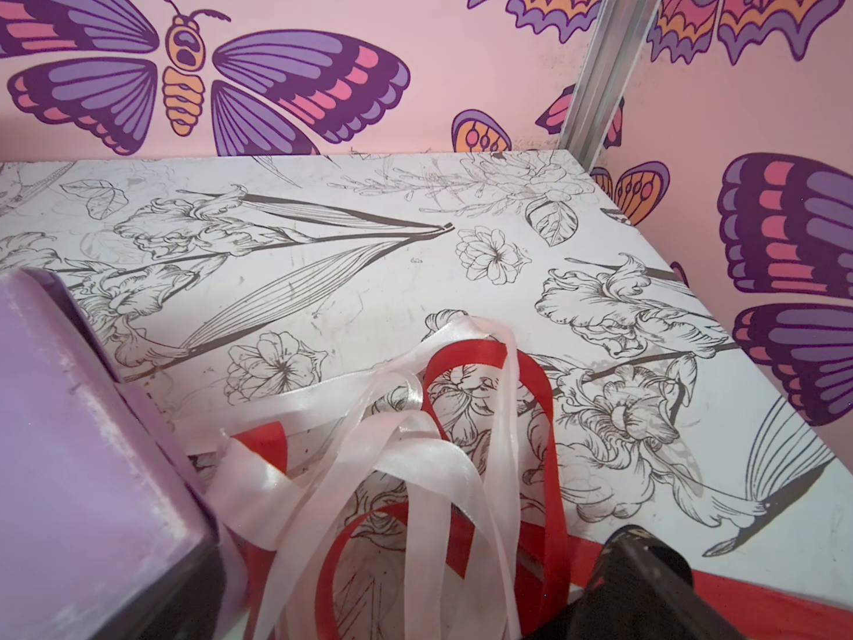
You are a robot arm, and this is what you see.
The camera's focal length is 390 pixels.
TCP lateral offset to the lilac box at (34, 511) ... 9.0 cm to the left
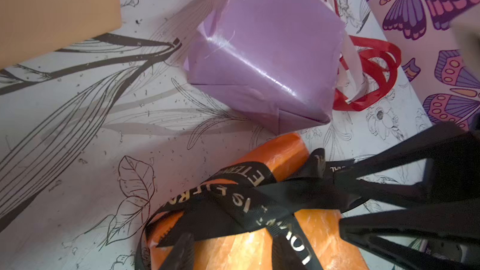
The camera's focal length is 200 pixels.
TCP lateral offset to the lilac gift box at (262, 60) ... 2.4 cm to the right
